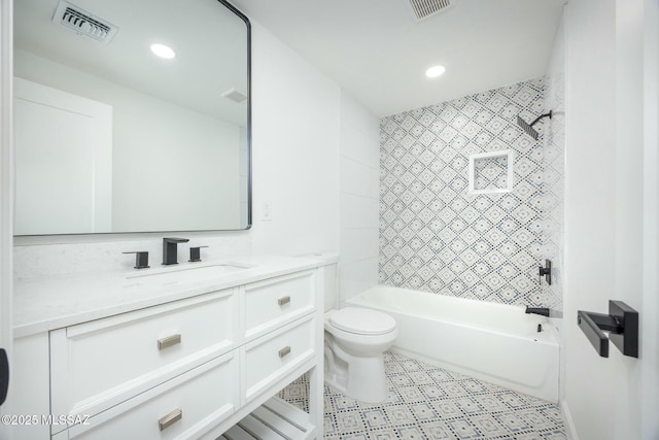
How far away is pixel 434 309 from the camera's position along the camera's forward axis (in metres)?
2.69

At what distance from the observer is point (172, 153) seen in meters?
1.26

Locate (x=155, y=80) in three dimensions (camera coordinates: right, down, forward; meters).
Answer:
(-0.79, -0.63, 1.21)

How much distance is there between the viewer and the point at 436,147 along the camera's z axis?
109 inches

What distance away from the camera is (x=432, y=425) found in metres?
1.51

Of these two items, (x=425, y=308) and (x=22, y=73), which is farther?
(x=425, y=308)

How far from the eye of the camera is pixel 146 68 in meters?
1.18

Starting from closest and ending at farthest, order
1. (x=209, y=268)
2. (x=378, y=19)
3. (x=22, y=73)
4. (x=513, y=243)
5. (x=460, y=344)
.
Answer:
(x=22, y=73) < (x=209, y=268) < (x=378, y=19) < (x=460, y=344) < (x=513, y=243)

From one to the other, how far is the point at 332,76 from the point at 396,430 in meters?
2.56

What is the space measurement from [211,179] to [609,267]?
1.72 metres

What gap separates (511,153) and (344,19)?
185 cm

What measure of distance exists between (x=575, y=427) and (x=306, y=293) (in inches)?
60.7

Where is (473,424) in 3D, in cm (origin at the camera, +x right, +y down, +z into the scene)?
(82, 117, 152)

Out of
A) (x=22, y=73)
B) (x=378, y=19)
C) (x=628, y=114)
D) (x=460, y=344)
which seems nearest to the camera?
(x=628, y=114)

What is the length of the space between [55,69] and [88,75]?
0.29ft

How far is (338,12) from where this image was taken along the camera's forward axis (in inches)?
62.1

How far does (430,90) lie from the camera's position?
2492 mm

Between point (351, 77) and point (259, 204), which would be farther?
point (351, 77)

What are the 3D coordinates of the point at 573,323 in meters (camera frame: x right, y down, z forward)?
(1.24, 0.53, 1.35)

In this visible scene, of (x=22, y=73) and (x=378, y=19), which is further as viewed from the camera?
(x=378, y=19)

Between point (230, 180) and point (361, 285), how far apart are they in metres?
1.79

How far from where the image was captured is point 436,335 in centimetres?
210

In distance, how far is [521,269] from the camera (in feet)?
7.74
